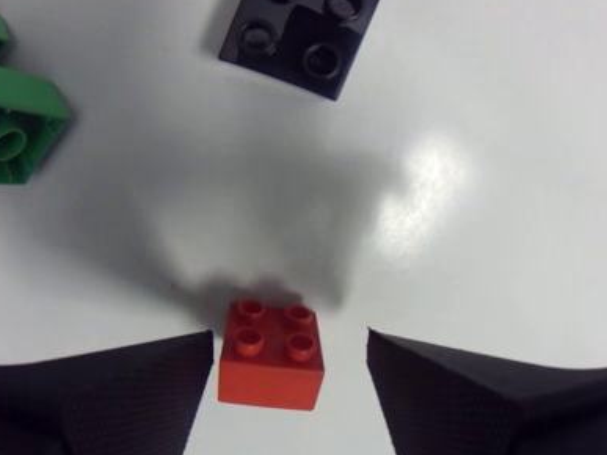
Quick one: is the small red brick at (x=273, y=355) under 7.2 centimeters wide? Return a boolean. True
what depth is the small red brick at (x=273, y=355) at 4.1 inches.
